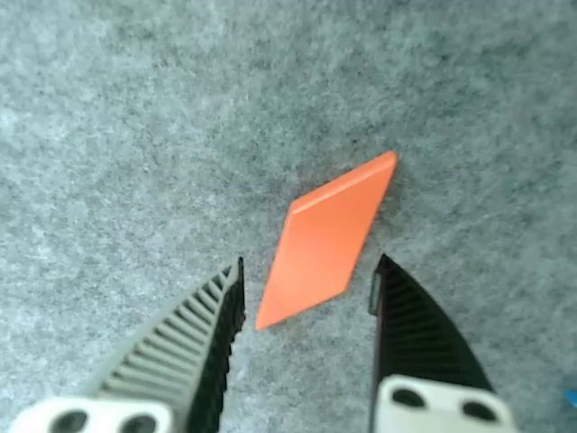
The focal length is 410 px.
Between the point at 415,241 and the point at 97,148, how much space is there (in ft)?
0.345

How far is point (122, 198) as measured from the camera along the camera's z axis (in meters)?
0.130

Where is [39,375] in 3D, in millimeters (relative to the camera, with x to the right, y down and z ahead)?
(-94, 60, 154)

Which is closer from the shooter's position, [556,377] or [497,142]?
[497,142]

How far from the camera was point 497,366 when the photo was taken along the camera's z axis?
0.515 feet

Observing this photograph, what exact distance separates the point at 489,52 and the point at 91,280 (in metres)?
0.144

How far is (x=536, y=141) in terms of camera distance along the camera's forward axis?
0.412 ft

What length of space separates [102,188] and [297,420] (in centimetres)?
11.6

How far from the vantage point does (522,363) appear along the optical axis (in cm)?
15.6

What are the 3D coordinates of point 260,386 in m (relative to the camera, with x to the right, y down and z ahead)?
(-0.011, 0.065, 0.158)

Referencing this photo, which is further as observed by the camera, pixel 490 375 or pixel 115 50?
pixel 490 375

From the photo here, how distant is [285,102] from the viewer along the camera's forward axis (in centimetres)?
12.0

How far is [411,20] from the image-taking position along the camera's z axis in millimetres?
113

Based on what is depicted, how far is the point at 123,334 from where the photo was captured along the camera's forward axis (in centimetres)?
14.8

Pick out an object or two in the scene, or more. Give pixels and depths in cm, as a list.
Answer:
- orange parallelogram [329, 230]: 12.4 cm

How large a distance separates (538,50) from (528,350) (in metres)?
0.107

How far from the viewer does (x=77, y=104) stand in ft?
0.393
